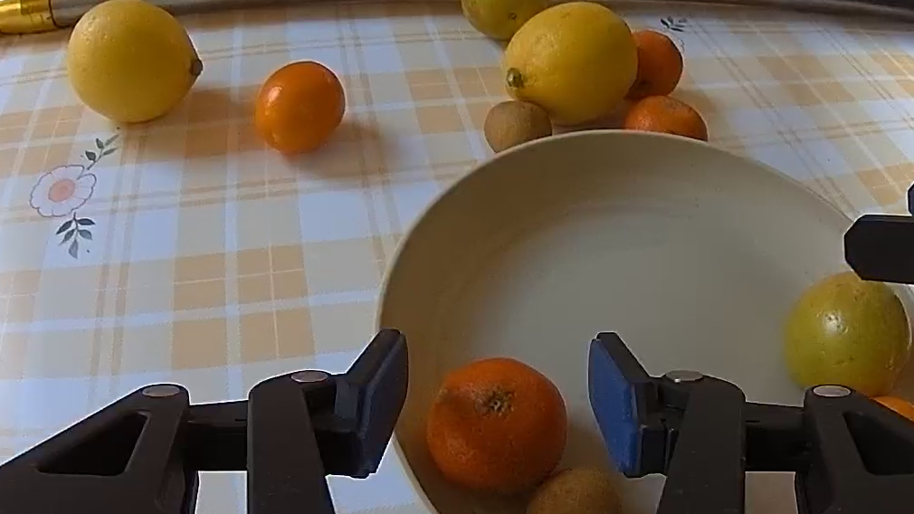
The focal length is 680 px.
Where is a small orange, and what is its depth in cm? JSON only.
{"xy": [303, 99], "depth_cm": 26.4}
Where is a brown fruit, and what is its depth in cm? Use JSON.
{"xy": [575, 499], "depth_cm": 16.1}
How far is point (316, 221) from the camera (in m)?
0.256
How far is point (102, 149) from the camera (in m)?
0.268
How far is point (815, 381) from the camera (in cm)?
19.9
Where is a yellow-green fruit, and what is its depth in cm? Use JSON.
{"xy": [132, 57], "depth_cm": 25.3}
